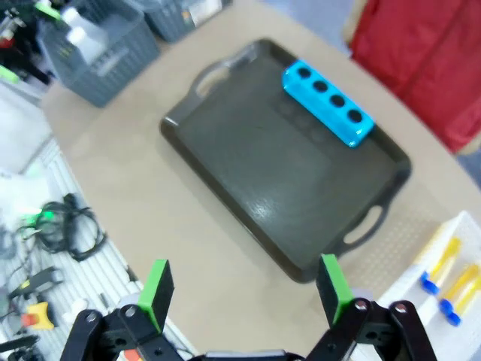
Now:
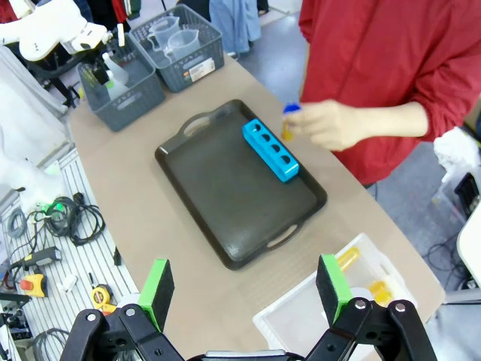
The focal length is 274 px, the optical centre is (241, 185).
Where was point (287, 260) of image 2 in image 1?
[370, 256]
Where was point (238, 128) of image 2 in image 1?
[273, 78]
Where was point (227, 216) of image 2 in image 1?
[281, 205]
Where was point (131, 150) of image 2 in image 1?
[125, 128]
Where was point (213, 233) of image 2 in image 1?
[264, 233]
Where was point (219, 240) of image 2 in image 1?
[275, 241]
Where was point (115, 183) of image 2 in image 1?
[110, 178]
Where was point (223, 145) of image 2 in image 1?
[256, 103]
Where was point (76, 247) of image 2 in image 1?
[78, 263]
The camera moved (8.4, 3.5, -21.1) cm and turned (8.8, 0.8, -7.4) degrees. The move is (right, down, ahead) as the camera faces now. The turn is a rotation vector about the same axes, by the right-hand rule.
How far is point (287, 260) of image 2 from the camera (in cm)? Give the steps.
Match in image 1: (370, 256)
Lens distortion: too large to triangulate
Depth by eye ≈ 59.7 cm
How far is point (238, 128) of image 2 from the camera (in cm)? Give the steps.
Match in image 1: (273, 78)
Lens distortion: too large to triangulate
Depth by eye ≈ 73.8 cm
